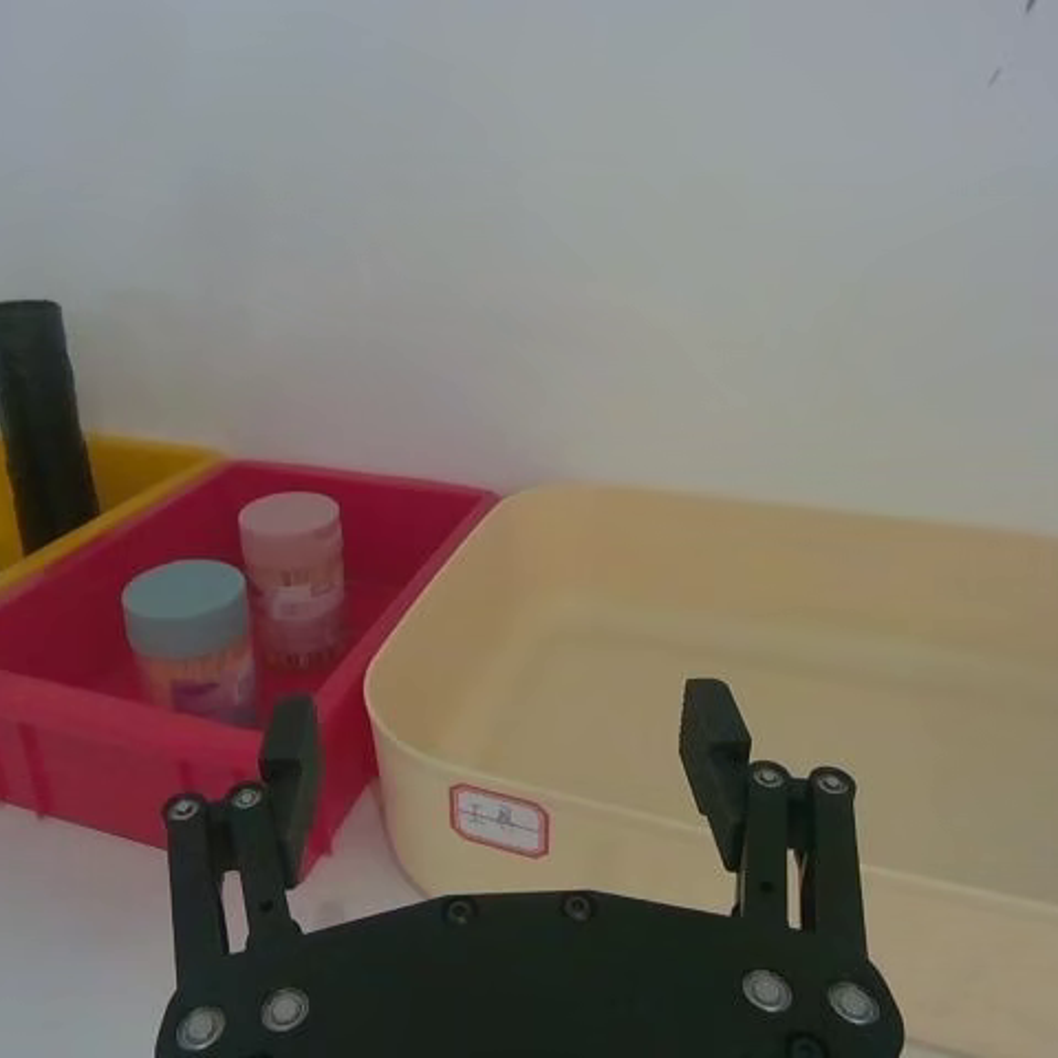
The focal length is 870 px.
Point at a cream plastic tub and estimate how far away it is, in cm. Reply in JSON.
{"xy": [979, 671], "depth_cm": 43.2}
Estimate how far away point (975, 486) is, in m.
0.42
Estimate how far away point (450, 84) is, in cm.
42.2
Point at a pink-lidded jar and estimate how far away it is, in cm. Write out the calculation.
Location: (294, 545)
Edges: (286, 494), (305, 665)
Size in pixels = √((305 − 286)² + (665 − 494)²) = 172 px
True size ≈ 8.7 cm
Depth = focal length × true size ÷ size in pixels = 870 × 8.7 ÷ 172 = 44.0 cm
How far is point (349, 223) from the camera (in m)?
0.47
